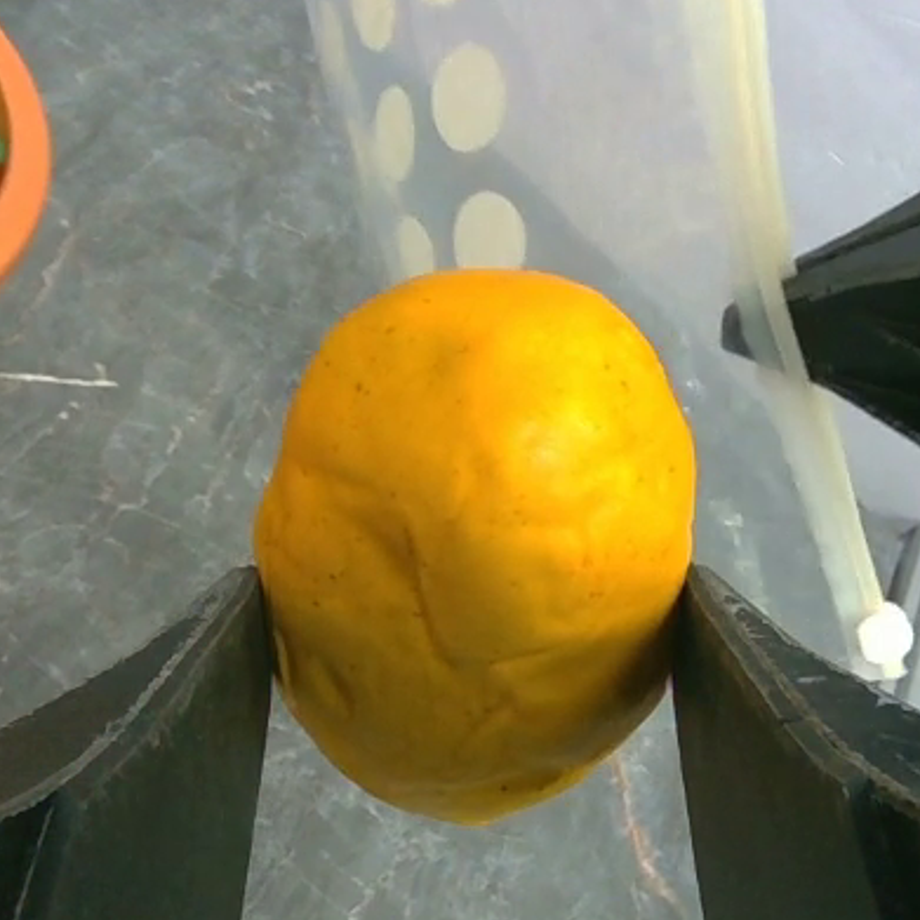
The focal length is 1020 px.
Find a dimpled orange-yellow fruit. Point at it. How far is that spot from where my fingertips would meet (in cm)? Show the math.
Where the fingertips would meet: at (473, 594), depth: about 14.9 cm
Dimpled orange-yellow fruit: at (474, 521), depth: about 11.0 cm
Ahead = object depth - fingertip depth = 11.0 - 14.9 = -3.9 cm
Right of the fingertips: about 0.1 cm
Down from the fingertips: about -1.3 cm
Distance = sqrt(ahead^2 + right^2 + down^2) = sqrt((-3.9)^2 + 0.1^2 + (-1.3)^2) = 4.1 cm
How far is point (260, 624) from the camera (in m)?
0.128
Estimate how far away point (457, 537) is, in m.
0.111
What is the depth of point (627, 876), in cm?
41.4
